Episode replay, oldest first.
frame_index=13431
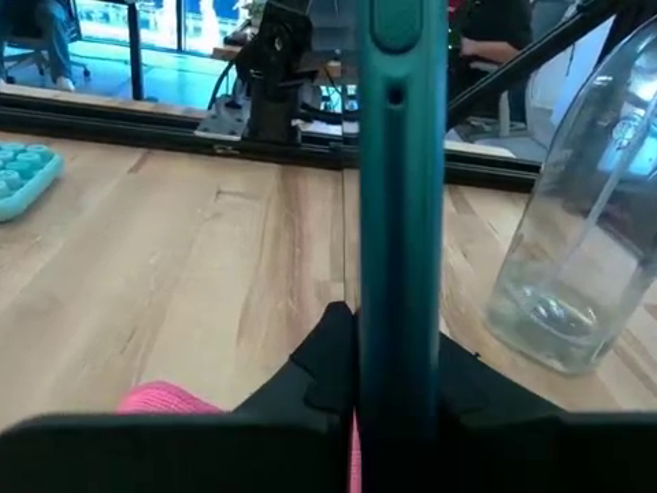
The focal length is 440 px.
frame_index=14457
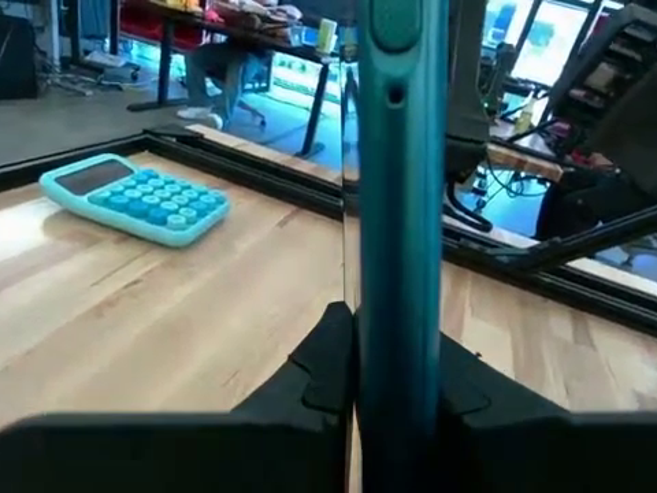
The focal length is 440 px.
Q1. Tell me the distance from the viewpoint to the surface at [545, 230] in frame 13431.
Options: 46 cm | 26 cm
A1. 26 cm

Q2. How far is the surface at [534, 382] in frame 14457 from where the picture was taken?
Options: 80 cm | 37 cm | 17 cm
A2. 37 cm

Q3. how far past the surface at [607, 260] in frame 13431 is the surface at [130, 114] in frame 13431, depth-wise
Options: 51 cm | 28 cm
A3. 28 cm

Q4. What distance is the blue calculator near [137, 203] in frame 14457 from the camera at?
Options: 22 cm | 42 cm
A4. 42 cm

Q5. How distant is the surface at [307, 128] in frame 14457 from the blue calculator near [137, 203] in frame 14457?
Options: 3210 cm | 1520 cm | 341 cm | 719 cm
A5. 341 cm

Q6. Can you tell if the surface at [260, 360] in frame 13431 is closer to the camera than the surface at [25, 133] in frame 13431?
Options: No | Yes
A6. Yes

